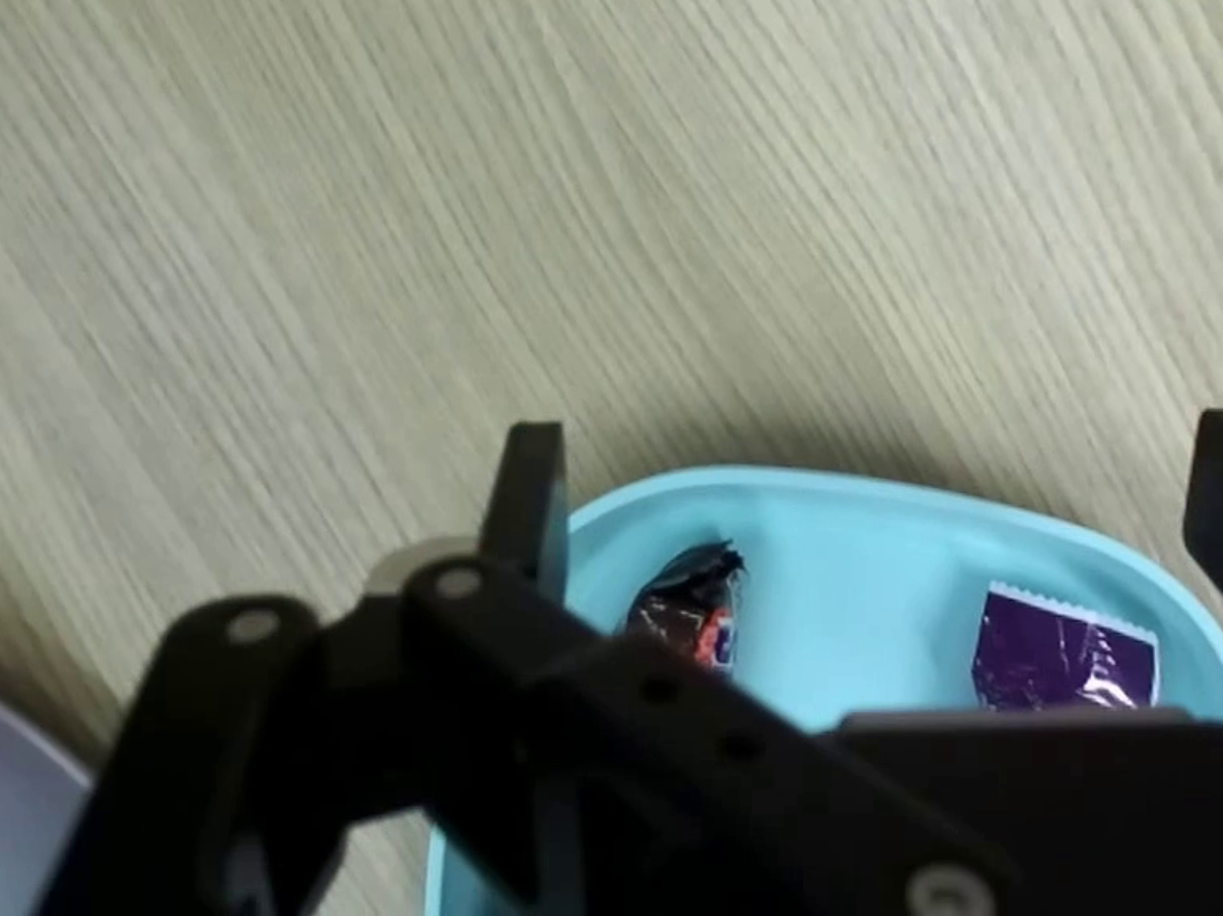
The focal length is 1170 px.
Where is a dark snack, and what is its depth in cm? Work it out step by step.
Pixel: (691, 606)
Edge pixels: (638, 593), (734, 607)
Size in pixels = √((734 - 638)² + (607 - 593)²) = 97 px
Actual size ≈ 2.3 cm
Depth = focal length · actual size / size in pixels = 1170 · 2.3 / 97 = 27.7 cm
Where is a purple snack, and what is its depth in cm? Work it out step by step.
Pixel: (1064, 649)
Edge pixels: (977, 643), (1153, 680)
Size in pixels = √((1153 - 977)² + (680 - 643)²) = 180 px
Actual size ≈ 4.2 cm
Depth = focal length · actual size / size in pixels = 1170 · 4.2 / 180 = 27.3 cm
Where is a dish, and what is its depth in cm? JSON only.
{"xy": [865, 568], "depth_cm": 28.8}
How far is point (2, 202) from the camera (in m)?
0.284
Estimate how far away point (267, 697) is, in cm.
9.9
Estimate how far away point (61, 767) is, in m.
0.295
